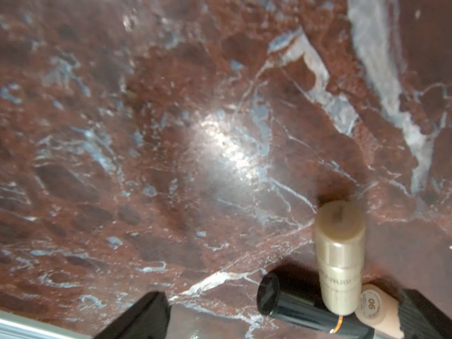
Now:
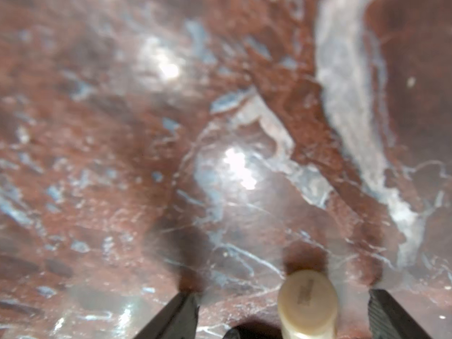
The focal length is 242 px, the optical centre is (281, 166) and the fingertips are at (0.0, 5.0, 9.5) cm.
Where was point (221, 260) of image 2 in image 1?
[264, 197]
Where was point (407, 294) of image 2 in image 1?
[420, 222]
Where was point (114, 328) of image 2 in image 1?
[165, 280]
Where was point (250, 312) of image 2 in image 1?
[285, 253]
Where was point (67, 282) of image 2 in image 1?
[133, 230]
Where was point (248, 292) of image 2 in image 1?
[285, 230]
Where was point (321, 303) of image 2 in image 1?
[351, 221]
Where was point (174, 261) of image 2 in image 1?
[225, 201]
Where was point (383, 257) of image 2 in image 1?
[399, 183]
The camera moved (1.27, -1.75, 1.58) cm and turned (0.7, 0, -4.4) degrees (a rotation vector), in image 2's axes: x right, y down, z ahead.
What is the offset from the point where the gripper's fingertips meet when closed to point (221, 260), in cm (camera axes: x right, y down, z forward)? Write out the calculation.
In image 1: (264, 197)
Lens distortion: small
Corrected for the turn = (264, 197) rotated by (-0.7, 0, 4.4) degrees = (262, 199)
Shift in y = 199 − 260 = -61 px
Pixels from centre = 199 − 166 = 33 px
Depth = (focal length × move down − pixels from centre × move ahead) / shift = (242 × (-1.75) − 33 × 1.58) / (-61) = (-423.5 − 52.14) / (-61) = -475.64 / (-61) = 7.8 cm
Right of the camera = (x − centre x) × depth / focal length = (221 − 281) × 7.8 / 242 = -1.9 cm
Down from the camera = (y − centre y) × depth / focal length = (260 − 166) × 7.8 / 242 = 3.0 cm
From the fingertips = (right, down, depth) − fingertips = (-1.9, 3.0, 7.8) − (0.0, 5.0, 9.5) = (-1.9, -2.0, -1.7) cm
Between the fingers? no
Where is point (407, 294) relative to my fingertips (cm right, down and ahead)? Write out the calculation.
In image 1: (420, 222)
Lens distortion: small
Corrected for the turn = (420, 222) rotated by (-0.7, 0, 4.4) degrees = (416, 236)
Shift in y = 236 − 294 = -58 px
Pixels from centre = 236 − 166 = 70 px
Depth = (focal length × move down − pixels from centre × move ahead) / shift = (242 × (-1.75) − 70 × 1.58) / (-58) = (-423.5 − 110.6) / (-58) = -534.1 / (-58) = 9.2 cm
Right of the camera ≈ 4.8 cm
Down from the camera ≈ 4.6 cm
From the fingertips = (right, down, depth) − fingertips = (4.8, 4.6, 9.2) − (0.0, 5.0, 9.5) = (4.8, -0.4, -0.3) cm
Between the fingers? maybe
